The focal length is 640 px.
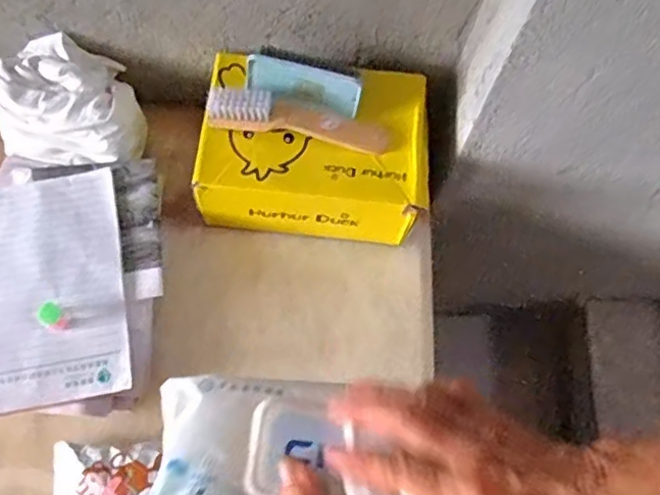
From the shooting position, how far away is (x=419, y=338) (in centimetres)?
73.3

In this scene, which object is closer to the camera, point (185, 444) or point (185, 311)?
point (185, 444)

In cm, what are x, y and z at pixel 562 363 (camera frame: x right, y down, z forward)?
(43.0, 21.5, 118.8)

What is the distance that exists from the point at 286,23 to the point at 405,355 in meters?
0.402

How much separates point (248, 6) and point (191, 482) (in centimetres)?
53.5

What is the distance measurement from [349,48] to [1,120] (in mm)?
424

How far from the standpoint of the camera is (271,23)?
0.734 metres

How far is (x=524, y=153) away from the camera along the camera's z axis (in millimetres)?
759

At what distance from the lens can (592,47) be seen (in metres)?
0.589

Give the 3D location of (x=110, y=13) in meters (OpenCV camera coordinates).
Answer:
(-0.251, -0.267, 0.728)

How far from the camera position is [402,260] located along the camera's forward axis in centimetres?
77.9

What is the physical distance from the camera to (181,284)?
75.6 centimetres

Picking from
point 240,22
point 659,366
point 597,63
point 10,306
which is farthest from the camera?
point 659,366

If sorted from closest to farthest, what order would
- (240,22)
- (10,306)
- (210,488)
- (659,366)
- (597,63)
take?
(210,488) < (597,63) < (10,306) < (240,22) < (659,366)

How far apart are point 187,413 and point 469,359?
37.12 inches

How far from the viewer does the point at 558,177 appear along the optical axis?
0.810 m

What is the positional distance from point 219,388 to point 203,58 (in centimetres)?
50.8

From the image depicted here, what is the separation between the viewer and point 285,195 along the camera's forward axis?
2.314 feet

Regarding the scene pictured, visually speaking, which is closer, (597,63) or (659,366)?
(597,63)

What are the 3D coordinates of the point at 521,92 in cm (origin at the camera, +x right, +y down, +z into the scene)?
(18.9, -15.3, 64.2)

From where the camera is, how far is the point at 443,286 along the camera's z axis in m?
1.192

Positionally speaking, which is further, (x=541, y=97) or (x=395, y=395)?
(x=541, y=97)

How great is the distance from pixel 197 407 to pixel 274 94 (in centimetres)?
42.1
